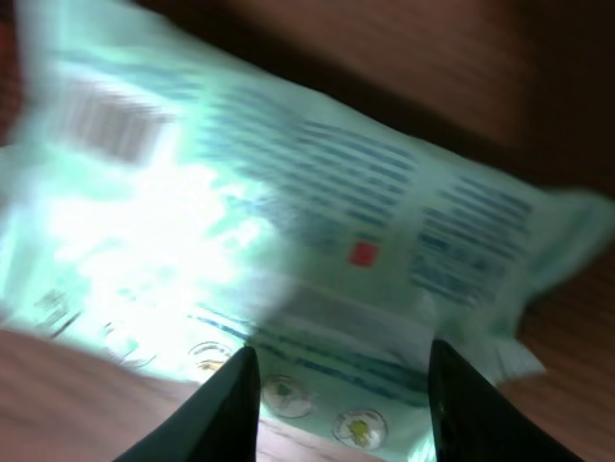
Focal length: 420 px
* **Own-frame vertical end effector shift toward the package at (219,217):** Up.
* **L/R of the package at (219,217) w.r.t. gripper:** Left.
